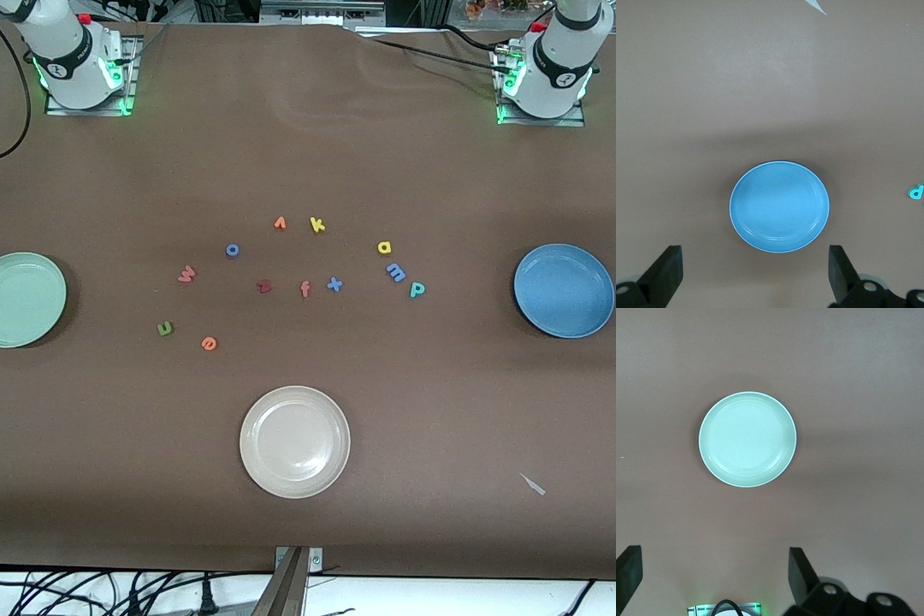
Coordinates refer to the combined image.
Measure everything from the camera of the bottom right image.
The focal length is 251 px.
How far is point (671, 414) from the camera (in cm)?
50.8
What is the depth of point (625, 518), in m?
0.574
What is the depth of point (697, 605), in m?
0.660
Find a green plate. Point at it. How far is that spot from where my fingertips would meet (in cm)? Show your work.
Where the fingertips would meet: pixel (717, 552), depth ≈ 16.4 cm
Green plate: pixel (746, 440), depth ≈ 52.7 cm
Ahead = object depth - fingertip depth = 52.7 - 16.4 = 36.3 cm
Right of the fingertips ≈ 3.8 cm
Down from the fingertips ≈ -10.5 cm
Total distance = sqrt(ahead^2 + right^2 + down^2) = sqrt(36.3^2 + 3.8^2 + (-10.5)^2) = 38.0 cm
